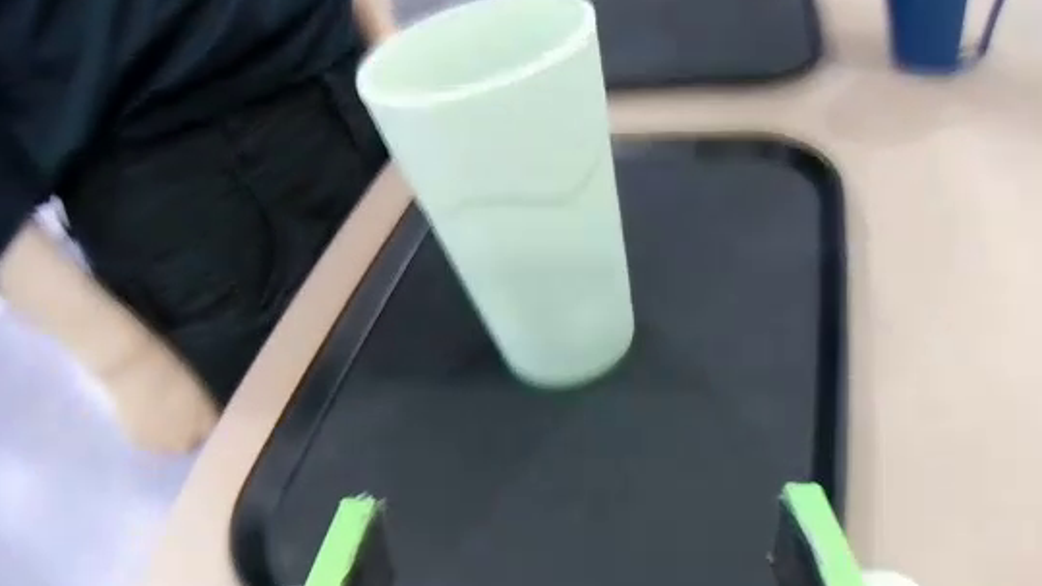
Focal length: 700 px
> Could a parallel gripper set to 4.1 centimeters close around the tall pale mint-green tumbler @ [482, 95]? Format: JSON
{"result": false}
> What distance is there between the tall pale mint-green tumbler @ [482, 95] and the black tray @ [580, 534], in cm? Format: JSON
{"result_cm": 16.9}
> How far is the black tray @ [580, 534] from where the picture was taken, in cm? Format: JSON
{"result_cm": 26.8}
